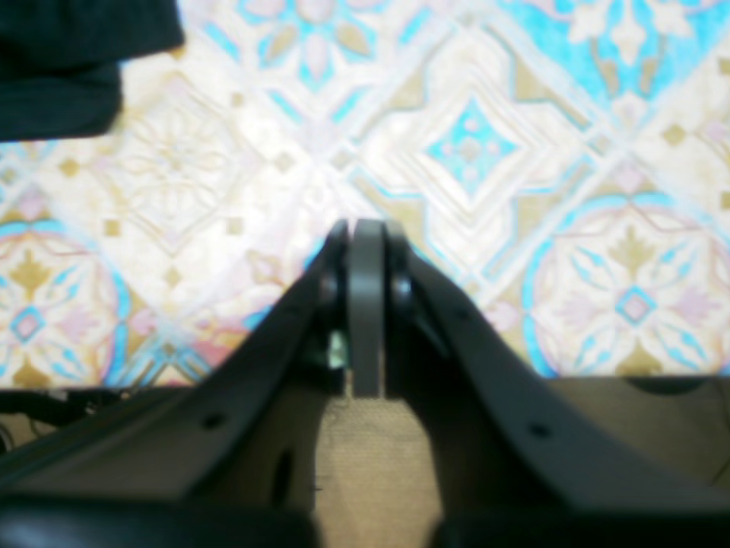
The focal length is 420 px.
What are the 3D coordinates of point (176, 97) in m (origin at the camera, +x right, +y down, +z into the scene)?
(-0.079, -0.074, 0.175)

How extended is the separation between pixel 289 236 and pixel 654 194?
14.5 centimetres

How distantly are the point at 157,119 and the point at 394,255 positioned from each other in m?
0.135

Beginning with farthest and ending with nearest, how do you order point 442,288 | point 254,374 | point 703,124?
point 703,124 > point 442,288 > point 254,374

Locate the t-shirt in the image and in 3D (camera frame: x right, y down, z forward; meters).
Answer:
(14, 68), at (-0.152, -0.089, 0.181)

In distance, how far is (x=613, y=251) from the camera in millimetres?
160

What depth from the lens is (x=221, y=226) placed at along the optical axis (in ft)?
0.565

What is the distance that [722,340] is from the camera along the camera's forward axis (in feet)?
0.514

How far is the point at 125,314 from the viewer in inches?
6.88

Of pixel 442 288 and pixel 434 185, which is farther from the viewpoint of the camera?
pixel 434 185

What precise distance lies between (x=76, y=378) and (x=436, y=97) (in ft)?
0.618

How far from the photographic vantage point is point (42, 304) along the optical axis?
178 millimetres

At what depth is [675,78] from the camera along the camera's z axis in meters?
0.160

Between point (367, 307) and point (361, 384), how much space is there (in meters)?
0.020

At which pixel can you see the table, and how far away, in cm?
[494, 153], 16.4 cm

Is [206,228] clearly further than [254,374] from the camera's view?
Yes

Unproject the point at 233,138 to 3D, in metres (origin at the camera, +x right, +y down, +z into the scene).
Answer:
(-0.054, -0.056, 0.173)

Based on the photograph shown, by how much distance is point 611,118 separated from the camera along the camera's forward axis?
161 mm

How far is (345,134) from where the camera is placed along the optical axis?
0.554 ft
